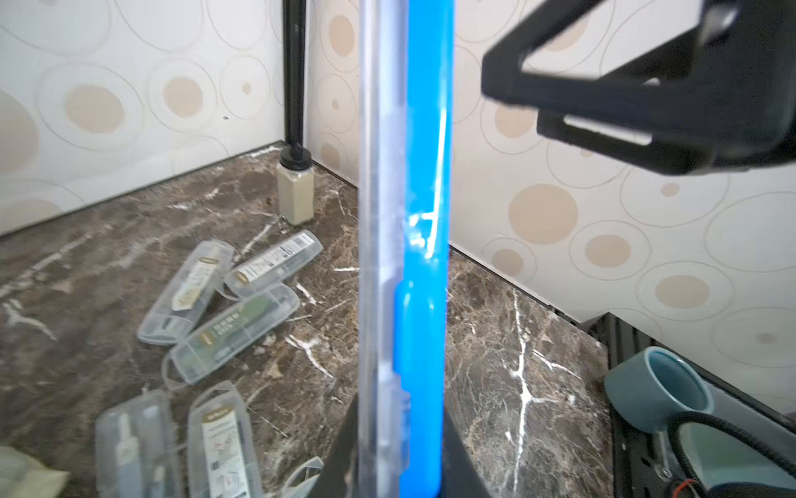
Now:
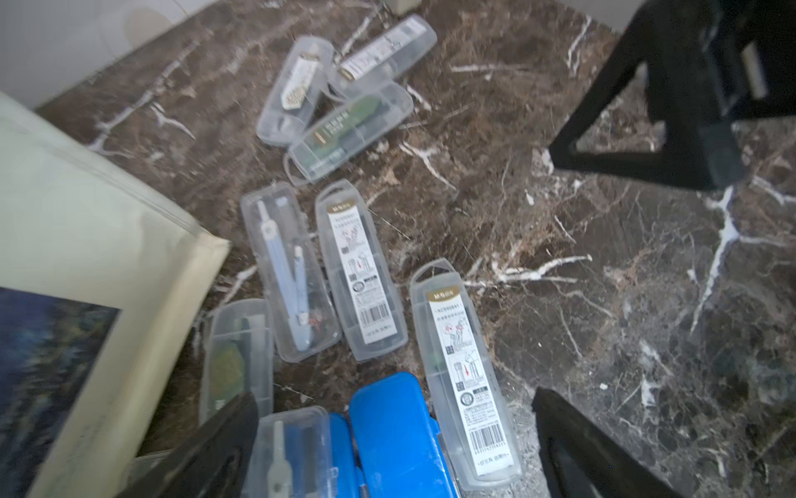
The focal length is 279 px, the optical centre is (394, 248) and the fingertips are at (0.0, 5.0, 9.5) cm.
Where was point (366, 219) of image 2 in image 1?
[243, 423]
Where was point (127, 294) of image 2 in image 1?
out of view
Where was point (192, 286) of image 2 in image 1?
out of view
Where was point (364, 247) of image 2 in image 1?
[237, 458]
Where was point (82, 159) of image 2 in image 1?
out of view
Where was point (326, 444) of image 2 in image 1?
out of view
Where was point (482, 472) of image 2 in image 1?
out of view
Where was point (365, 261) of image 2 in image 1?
[235, 476]
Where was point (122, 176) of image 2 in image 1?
out of view
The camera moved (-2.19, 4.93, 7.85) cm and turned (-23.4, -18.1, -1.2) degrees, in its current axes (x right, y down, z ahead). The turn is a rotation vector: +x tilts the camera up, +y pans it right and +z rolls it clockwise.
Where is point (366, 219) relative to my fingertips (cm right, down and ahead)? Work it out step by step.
Same point in image 1: (243, 423)
Lens distortion: small, but non-square pixels can throw off triangulation
Estimated depth ≈ 23.0 cm
Right of the camera ≈ -2.3 cm
Down from the camera ≈ -2.2 cm
Offset = (right, down, depth) - fingertips = (-2.3, -2.2, 23.0) - (0.0, 5.0, 9.5) = (-2.3, -7.2, 13.5) cm
Would the fingertips close on that exact spot? no
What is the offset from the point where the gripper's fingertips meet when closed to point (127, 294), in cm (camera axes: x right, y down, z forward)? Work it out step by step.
Same point in image 1: out of view, so can't triangulate
Estimated depth ≈ 15.9 cm
Right of the camera = (x - centre x) × depth / focal length = (127 - 394) × 15.9 / 279 = -15.2 cm
Down from the camera = (y - centre y) × depth / focal length = (294 - 248) × 15.9 / 279 = 2.6 cm
Offset = (right, down, depth) - fingertips = (-15.2, 2.6, 15.9) - (0.0, 5.0, 9.5) = (-15.2, -2.4, 6.4) cm
Would the fingertips close on that exact spot? no
